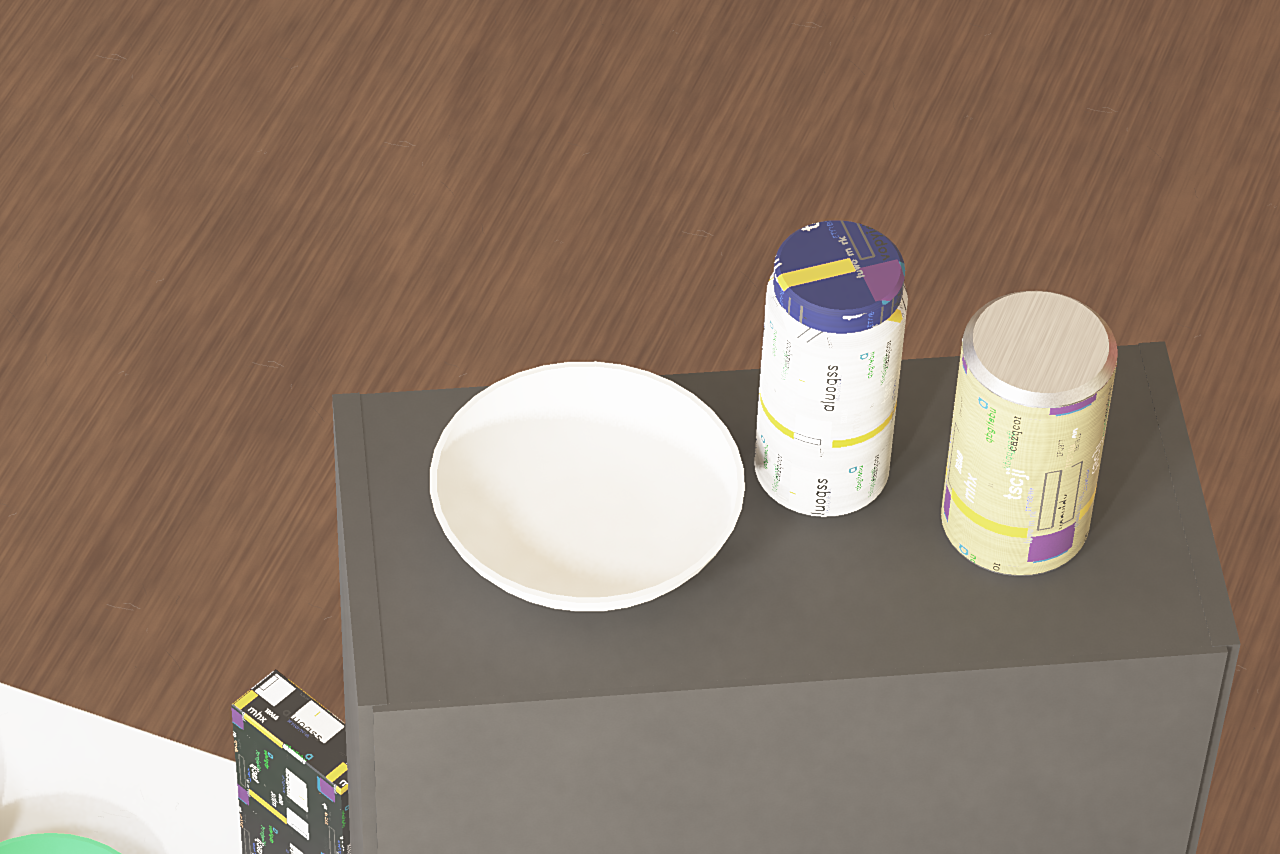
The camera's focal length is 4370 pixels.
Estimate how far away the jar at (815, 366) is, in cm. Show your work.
True size ≈ 5.9 cm
Opposite edges: (762, 361), (899, 375)
Size in pixels = √((899 - 762)² + (375 - 361)²) = 138 px
Distance from the camera = focal length × true size / size in pixels = 4370 × 5.9 / 138 = 186.8 cm
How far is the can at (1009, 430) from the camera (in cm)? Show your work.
True size ≈ 6.5 cm
Opposite edges: (952, 424), (1103, 442)
Size in pixels = √((1103 - 952)² + (442 - 424)²) = 152 px
Distance from the camera = focal length × true size / size in pixels = 4370 × 6.5 / 152 = 186.9 cm
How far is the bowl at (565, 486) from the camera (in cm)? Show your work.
True size ≈ 13.7 cm
Opposite edges: (430, 486), (744, 486)
Size in pixels = 744 - 430 = 314 px
Distance from the camera = focal length × true size / size in pixels = 4370 × 13.7 / 314 = 190.7 cm
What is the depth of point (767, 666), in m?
1.89
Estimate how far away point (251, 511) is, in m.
3.58
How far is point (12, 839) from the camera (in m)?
2.52
